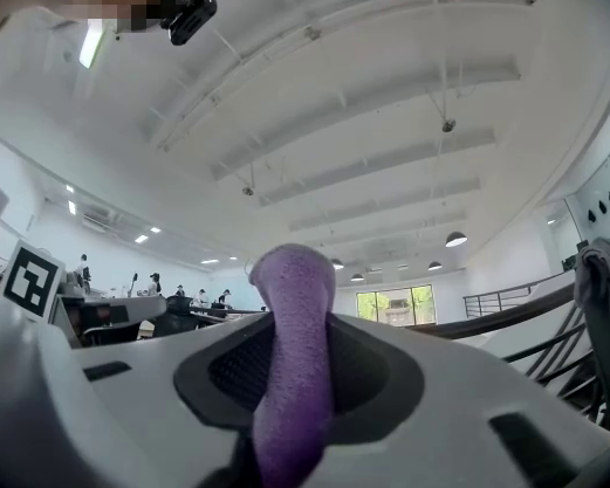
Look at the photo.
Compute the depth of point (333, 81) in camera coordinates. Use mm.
1783 mm
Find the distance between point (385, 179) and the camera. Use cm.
363.8 cm
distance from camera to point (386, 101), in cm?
196.3 cm
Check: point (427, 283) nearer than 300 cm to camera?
No
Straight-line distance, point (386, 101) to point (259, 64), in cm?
182.0 cm
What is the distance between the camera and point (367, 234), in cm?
554.9 cm
